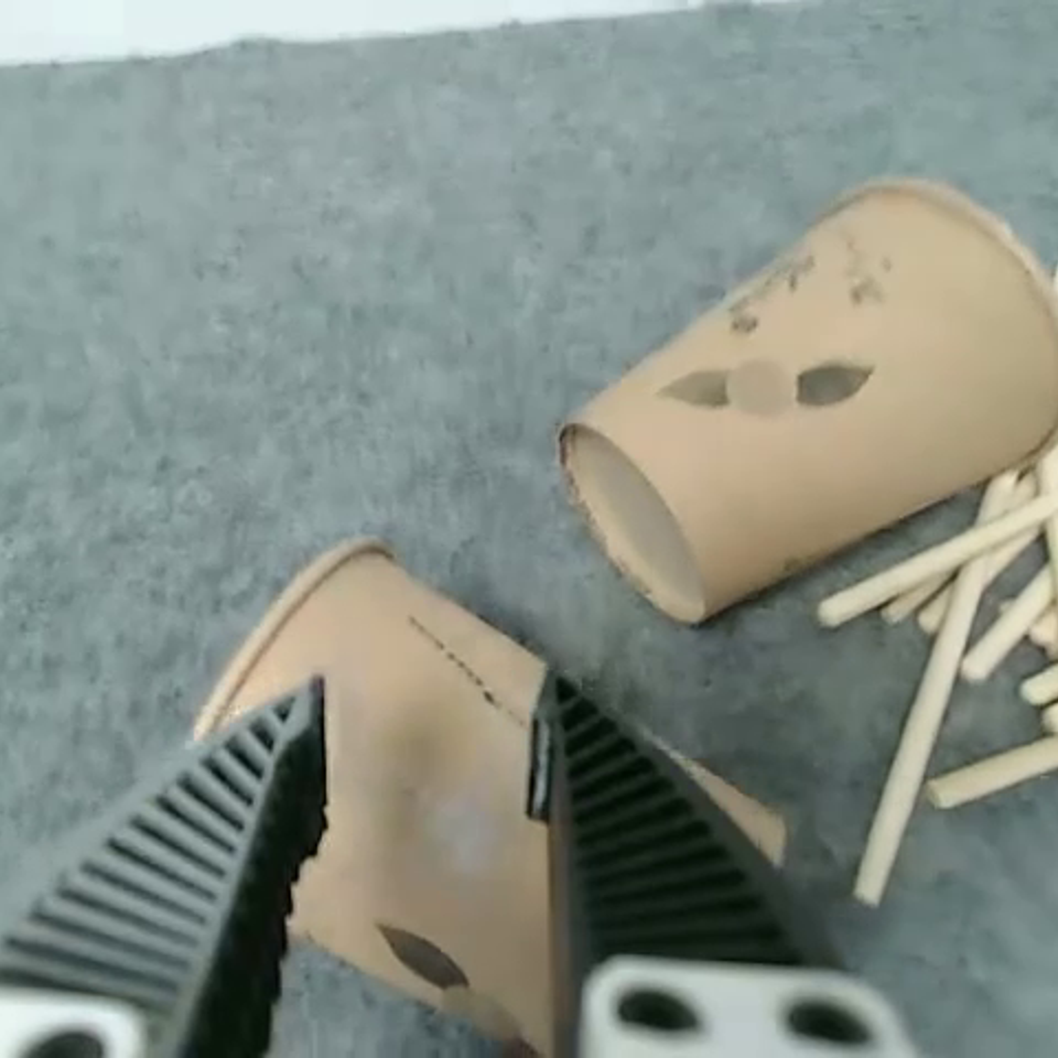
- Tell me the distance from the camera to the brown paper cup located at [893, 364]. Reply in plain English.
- 17.9 cm.
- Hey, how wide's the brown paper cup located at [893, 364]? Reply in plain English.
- 5.4 cm wide.
